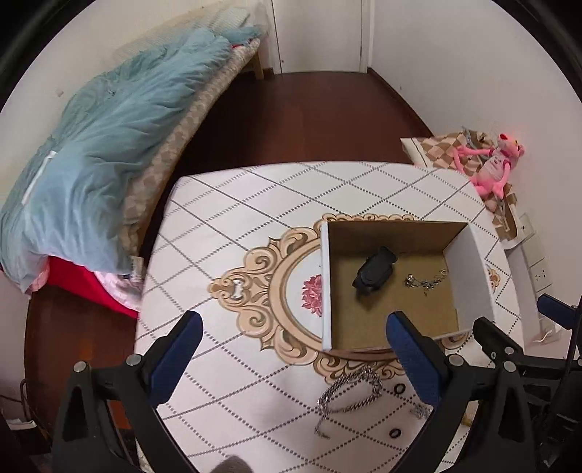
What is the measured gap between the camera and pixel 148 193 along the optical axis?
0.420 m

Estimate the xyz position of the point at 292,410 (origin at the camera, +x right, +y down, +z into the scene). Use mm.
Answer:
(-1, 174, 193)

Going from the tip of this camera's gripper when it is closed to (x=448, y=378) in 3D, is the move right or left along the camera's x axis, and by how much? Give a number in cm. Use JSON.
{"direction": "right", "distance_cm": 5.6}

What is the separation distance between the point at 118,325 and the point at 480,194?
149.5 centimetres

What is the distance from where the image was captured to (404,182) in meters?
0.328

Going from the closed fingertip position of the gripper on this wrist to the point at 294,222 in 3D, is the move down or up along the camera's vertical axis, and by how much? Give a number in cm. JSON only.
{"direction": "up", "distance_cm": 6.9}

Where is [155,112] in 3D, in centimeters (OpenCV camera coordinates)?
(-33.9, -33.4, 39.8)

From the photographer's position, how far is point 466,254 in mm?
209

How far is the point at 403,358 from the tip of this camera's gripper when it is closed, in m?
0.071

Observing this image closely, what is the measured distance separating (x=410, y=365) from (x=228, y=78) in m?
1.178

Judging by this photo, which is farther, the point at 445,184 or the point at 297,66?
the point at 297,66

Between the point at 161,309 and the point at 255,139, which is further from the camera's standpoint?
the point at 255,139

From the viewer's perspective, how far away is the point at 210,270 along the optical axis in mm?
280

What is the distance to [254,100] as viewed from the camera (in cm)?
142.9

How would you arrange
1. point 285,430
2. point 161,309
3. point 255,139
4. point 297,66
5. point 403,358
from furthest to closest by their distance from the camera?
point 297,66, point 255,139, point 161,309, point 285,430, point 403,358

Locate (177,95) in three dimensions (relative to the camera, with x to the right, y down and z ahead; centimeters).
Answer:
(-33.0, -43.5, 46.3)

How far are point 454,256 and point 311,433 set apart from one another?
0.895ft

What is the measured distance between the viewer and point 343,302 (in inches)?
9.67

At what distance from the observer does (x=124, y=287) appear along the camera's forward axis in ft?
1.145

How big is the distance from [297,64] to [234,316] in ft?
7.757

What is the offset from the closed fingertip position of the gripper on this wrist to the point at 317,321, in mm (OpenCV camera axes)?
(28, 48, 110)

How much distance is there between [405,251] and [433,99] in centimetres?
122.3

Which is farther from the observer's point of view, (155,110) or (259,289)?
(155,110)

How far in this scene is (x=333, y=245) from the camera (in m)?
0.252

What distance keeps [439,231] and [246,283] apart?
241 millimetres

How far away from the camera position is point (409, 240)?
0.780 ft

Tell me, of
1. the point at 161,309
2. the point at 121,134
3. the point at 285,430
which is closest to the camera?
the point at 285,430
